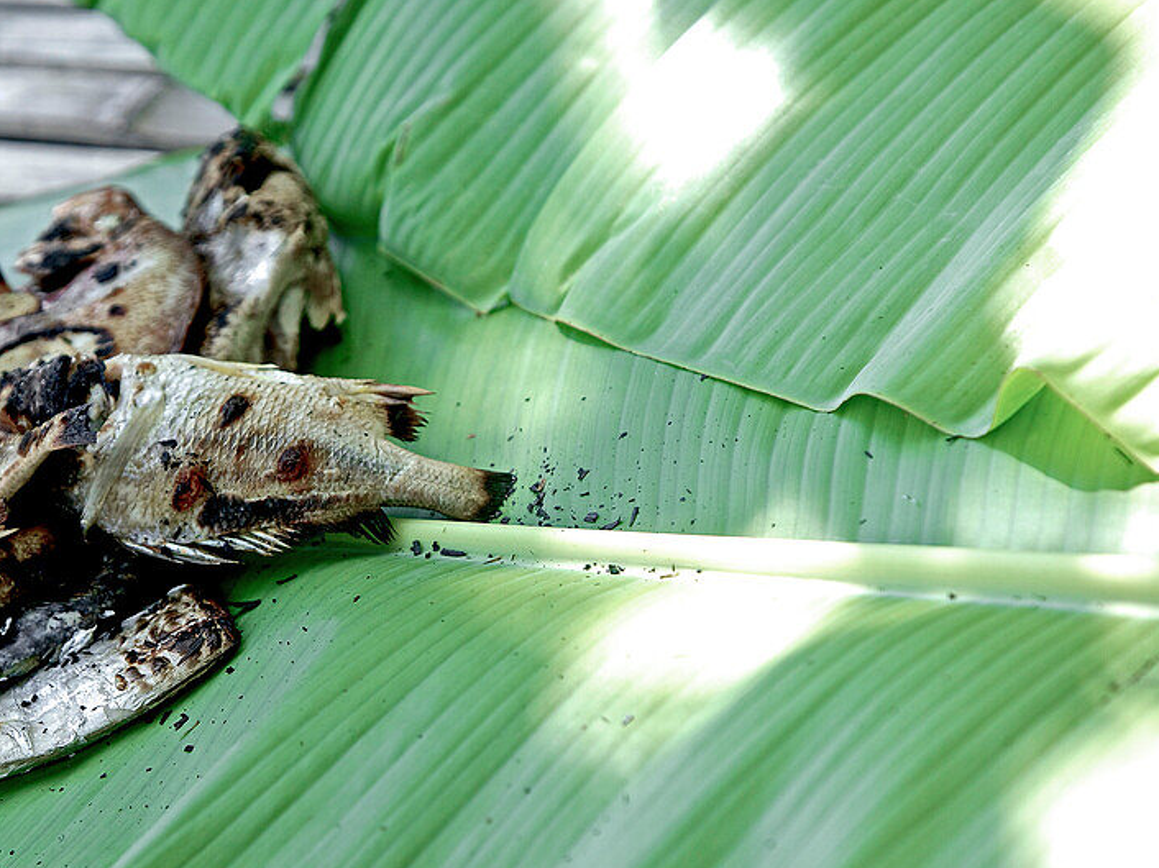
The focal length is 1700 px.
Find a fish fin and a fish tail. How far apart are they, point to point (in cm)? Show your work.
Fish fin: at (227, 545), depth ≈ 60.8 cm
Fish tail: at (452, 489), depth ≈ 60.6 cm
Difference in the image plane ≈ 8.3 cm
Depth difference = 60.8 - 60.6 = 0.2 cm
Straight-line distance = sqrt(difference in the image plane^2 + depth difference^2) = sqrt(8.3^2 + 0.2^2) = 8.3 cm
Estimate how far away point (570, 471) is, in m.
0.616
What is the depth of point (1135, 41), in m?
0.549
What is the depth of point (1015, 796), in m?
0.461
